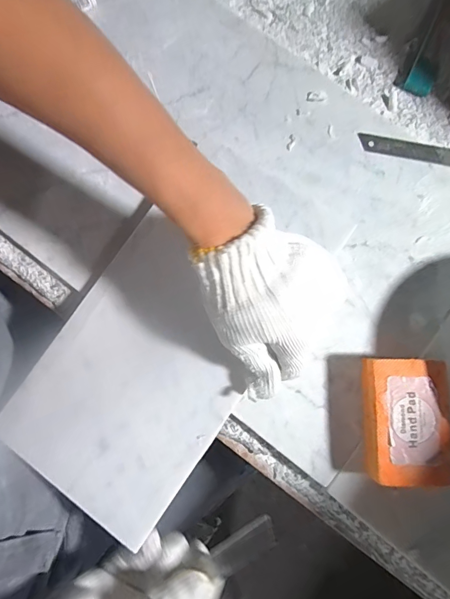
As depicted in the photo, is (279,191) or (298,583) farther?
(298,583)

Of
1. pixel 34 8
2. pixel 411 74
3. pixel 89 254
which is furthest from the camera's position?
pixel 411 74

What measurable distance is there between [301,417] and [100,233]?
23.6 centimetres

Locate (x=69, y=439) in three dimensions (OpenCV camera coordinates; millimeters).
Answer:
(-122, 110, 303)

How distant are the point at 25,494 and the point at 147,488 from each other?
104 mm

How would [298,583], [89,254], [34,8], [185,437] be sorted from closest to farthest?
[34,8], [185,437], [89,254], [298,583]

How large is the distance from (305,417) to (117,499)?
160 millimetres

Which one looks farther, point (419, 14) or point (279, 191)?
point (419, 14)

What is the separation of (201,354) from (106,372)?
0.259 ft

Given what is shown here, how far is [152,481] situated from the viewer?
294 mm

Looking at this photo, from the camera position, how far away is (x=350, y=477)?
313 mm

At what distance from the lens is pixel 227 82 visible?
362mm

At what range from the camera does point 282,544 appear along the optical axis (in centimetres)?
101.6

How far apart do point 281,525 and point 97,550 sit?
0.852 metres

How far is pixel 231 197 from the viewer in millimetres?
230

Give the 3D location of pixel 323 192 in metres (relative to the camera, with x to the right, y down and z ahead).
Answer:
(0.089, -0.097, 0.343)

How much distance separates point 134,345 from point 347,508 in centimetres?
22.3

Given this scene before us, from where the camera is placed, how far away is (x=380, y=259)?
33.9 cm

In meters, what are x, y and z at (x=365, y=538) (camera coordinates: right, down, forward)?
(0.117, 0.200, 0.320)

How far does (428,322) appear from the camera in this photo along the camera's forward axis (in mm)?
332

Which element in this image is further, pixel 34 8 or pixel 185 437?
pixel 185 437

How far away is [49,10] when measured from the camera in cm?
17.7

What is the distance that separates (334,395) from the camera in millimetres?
323
